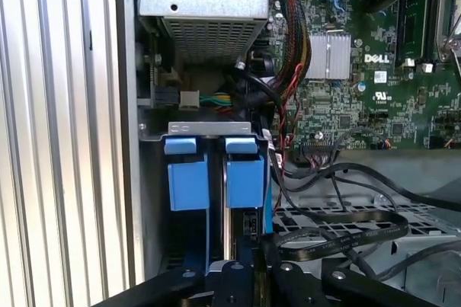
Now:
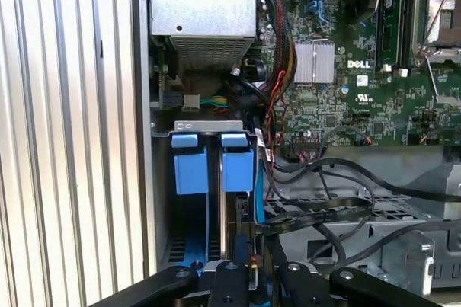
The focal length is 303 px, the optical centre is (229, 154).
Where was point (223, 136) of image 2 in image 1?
[228, 141]
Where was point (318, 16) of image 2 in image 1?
[333, 4]
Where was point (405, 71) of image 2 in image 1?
[430, 66]
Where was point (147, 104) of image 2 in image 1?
[133, 101]
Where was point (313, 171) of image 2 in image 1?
[326, 177]
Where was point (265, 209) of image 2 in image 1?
[273, 220]
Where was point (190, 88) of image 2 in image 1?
[190, 85]
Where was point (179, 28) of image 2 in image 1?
[174, 7]
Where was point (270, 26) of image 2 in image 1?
[279, 15]
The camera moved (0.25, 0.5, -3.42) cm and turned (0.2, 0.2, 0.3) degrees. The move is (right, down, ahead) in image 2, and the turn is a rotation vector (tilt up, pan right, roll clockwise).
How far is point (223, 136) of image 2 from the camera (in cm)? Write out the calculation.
Same point in image 1: (228, 141)
Lens distortion: small
Corrected for the turn = (228, 141) rotated by (-0.2, -0.2, -0.3) degrees = (227, 142)
Parallax in y = 142 − 136 = 6 px, too small to triangulate
Depth by eye ≈ 19.5 cm
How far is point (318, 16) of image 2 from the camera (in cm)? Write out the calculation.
Same point in image 1: (333, 4)
Lens distortion: small
Corrected for the turn = (333, 4) rotated by (-0.2, -0.2, -0.3) degrees = (331, 5)
Parallax in x = 331 − 318 = 13 px
Pixels from centre = 331 − 229 = 102 px
Depth = (focal length × move right − pixels from centre × move ahead) / parallax = (303 × 0.25 − 102 × (-3.42)) / 13 = (75.75 − (-348.84)) / 13 = 424.59 / 13 = 32.7 cm
